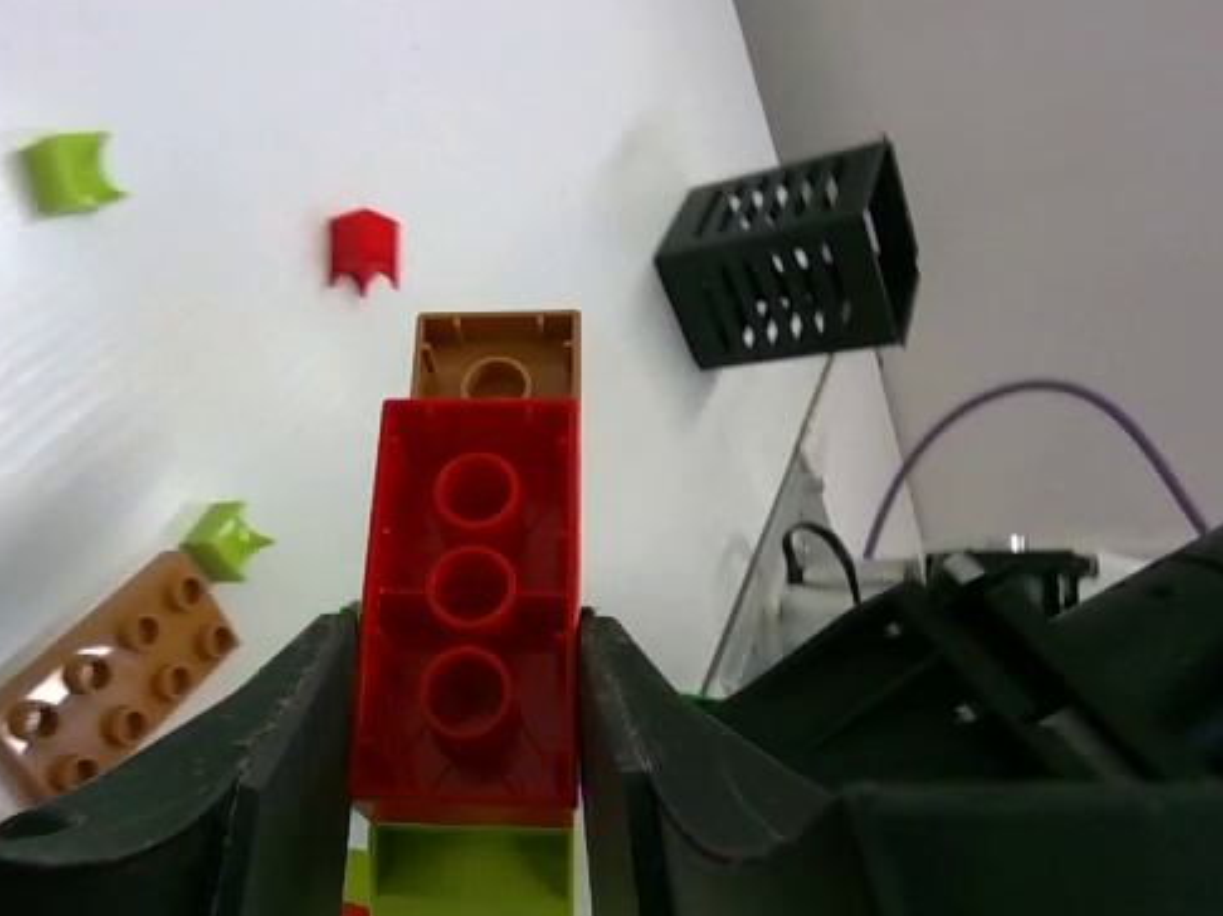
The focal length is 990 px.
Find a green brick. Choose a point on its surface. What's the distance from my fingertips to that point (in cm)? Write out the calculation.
Where the fingertips would meet: at (465, 637), depth ≈ 14.9 cm
Green brick: at (454, 884), depth ≈ 14.3 cm
Ahead = object depth − fingertip depth = 14.3 − 14.9 = -0.6 cm
Right of the fingertips ≈ -0.1 cm
Down from the fingertips ≈ 3.5 cm
Distance = √(ahead² + right² + down²) = √((-0.6)² + (-0.1)² + 3.5²) = 3.6 cm
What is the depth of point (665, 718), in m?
0.099
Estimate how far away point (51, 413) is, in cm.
23.5
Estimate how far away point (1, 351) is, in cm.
22.5
